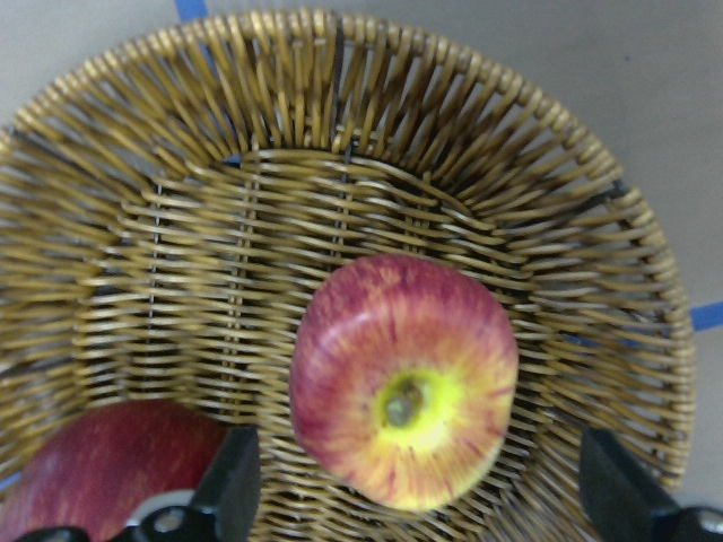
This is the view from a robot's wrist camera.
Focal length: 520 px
Q: Report the point-to-point distance between the basket at pixel <221, 158> and the apple at pixel <402, 378>.
A: 4.0 inches
Q: the apple at pixel <402, 378>, width
A: 2.3 inches
Q: How far into the scene is the basket, counting from the camera?
A: 7.1 inches
